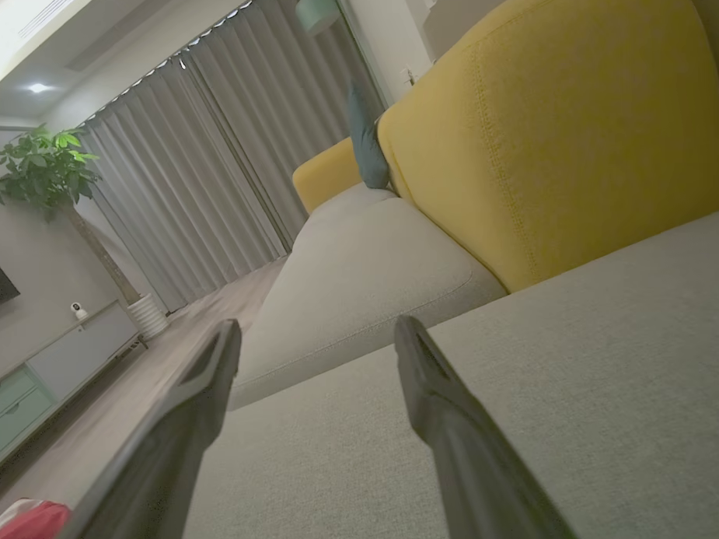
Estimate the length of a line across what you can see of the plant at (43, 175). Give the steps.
Physical span ≈ 70.2 cm
Endpoints: (31, 208), (61, 131)
Span in the image = √((61 − 31)² + (208 − 131)²) = 83 px
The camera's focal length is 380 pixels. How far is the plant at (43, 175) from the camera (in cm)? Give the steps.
Distance from the camera = focal length × physical span / span in the image = 380 × 70.2 / 83 = 321.4 cm
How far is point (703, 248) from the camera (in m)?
0.355
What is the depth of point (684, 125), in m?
0.452
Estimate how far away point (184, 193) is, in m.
3.800
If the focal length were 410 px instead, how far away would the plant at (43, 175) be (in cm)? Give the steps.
Distance from the camera = focal length × physical span / span in the image = 410 × 70.2 / 83 = 346.8 cm
